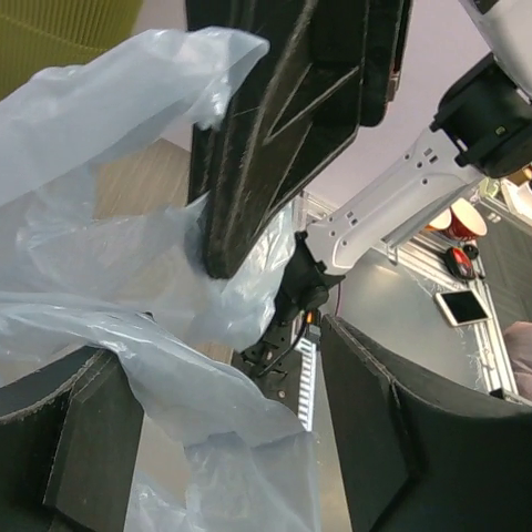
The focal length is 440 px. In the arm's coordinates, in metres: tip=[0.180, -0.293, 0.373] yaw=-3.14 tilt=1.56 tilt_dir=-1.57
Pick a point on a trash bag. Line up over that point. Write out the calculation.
Trash bag: at (57, 233)
Where the gripper would land: (236, 321)
Gap right in the picture ≈ -0.061 m
Gap up in the picture ≈ -0.003 m
Picture right, in the arm's axes = (cos(yaw), sin(yaw)) = (cos(-3.14), sin(-3.14)) = (-1.000, -0.002)
Picture up, in the arm's axes = (-sin(yaw), cos(yaw)) = (0.002, -1.000)
Move = gap right · picture right + gap up · picture up = -0.061 · (-1.000, -0.002) + (-0.003) · (0.002, -1.000) = (0.061, 0.003) m
New position = tip + move = (0.180, -0.293) + (0.061, 0.003) = (0.241, -0.290) m
Distance to move = √(0.061² + 0.003²) = 0.061 m
Lined up to begin with (within 0.02 m)? 0.061 ≥ 0.02, so no
